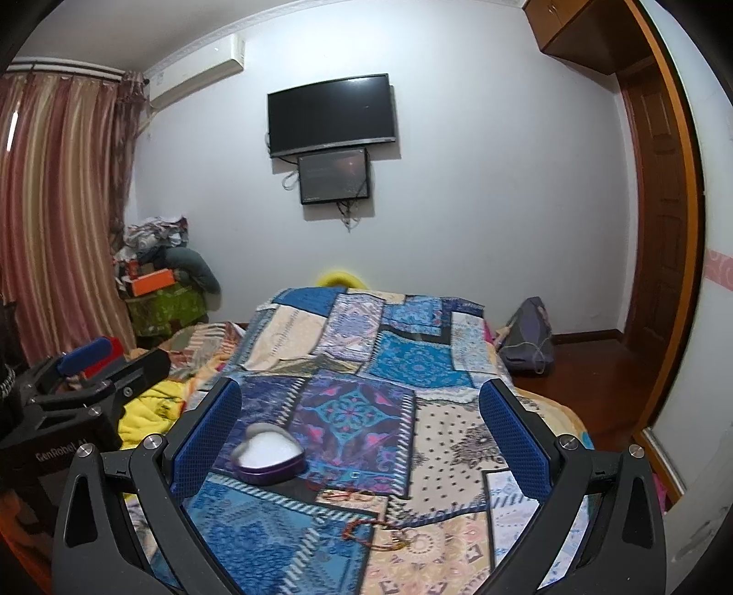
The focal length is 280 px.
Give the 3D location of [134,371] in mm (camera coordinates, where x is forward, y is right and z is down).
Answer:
(112, -118, 36)

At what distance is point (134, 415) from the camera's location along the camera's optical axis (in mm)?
485

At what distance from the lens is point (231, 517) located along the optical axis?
24.4cm

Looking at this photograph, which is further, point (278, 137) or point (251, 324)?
point (278, 137)

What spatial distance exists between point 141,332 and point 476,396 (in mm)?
2027

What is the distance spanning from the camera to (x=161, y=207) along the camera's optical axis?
1.739 meters

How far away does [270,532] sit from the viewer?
231mm

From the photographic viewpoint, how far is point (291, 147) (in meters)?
1.437

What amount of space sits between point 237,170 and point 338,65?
94.6 centimetres

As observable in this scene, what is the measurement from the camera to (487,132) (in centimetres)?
130.0

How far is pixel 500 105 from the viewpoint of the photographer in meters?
1.221

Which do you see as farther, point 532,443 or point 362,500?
point 362,500

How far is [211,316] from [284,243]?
84.3 cm

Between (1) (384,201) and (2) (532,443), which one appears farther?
(1) (384,201)

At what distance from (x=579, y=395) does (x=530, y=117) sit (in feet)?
5.425

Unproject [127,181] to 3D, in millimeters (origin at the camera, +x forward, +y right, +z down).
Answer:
(1612, -1918, -1017)

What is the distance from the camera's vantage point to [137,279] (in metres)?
1.324
